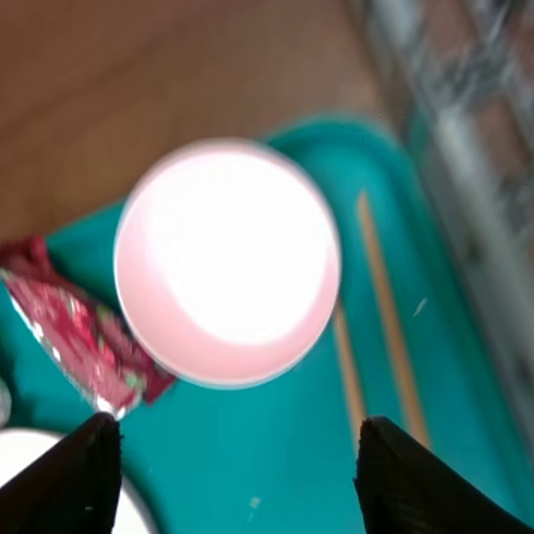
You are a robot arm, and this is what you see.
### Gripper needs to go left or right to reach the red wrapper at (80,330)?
To center on the red wrapper at (80,330), the arm must translate left.

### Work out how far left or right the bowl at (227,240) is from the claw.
The off-center distance of the bowl at (227,240) from the gripper centerline is 0.006 meters to the left.

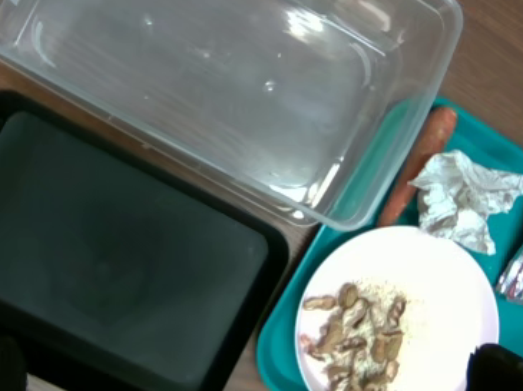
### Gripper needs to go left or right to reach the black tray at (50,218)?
To center on the black tray at (50,218), the arm must translate left.

